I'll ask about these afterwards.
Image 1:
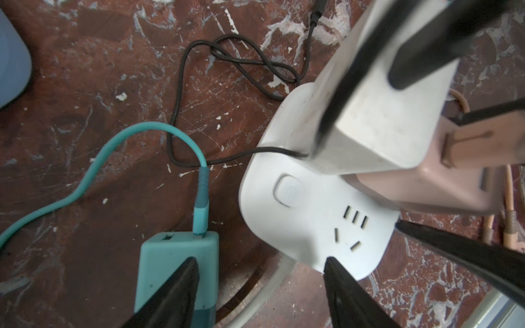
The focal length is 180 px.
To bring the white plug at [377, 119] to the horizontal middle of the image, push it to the left.
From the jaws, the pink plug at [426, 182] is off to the right as seen in the photo.
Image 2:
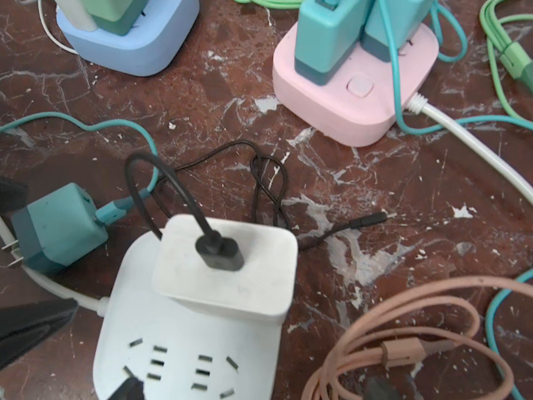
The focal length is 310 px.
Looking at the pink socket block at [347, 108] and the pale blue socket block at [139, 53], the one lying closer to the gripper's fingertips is the pink socket block.
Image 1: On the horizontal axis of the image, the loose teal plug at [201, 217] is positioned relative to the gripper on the left.
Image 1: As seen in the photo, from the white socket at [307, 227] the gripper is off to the left.
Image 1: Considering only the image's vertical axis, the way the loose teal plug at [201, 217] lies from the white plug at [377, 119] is down.
